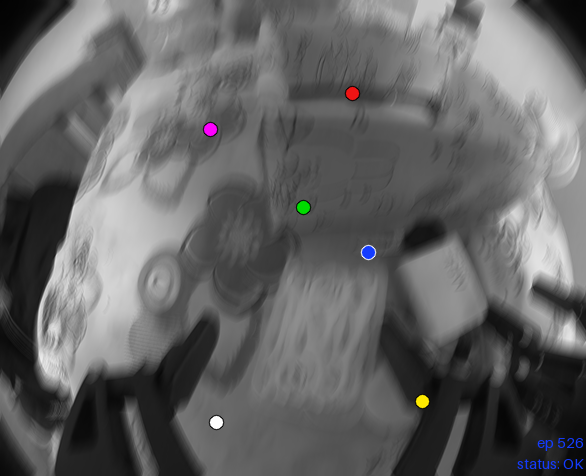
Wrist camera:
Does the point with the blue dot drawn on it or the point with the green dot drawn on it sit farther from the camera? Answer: The point with the blue dot drawn on it lies farther out.
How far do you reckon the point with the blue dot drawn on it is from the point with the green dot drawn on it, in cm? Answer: The distance is about 6.0 cm.
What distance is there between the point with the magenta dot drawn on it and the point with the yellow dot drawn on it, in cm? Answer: Approximately 24.2 cm.
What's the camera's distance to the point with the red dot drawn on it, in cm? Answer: The depth is 17.8 cm.
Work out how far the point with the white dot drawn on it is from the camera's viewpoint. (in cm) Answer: Estimated at 11.5 cm.
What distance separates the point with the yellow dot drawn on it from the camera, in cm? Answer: The camera is 5.5 cm from the point with the yellow dot drawn on it.
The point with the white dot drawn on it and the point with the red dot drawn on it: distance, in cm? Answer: Best guess: 30.4 cm.
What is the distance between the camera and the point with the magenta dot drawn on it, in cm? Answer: About 17.8 cm.
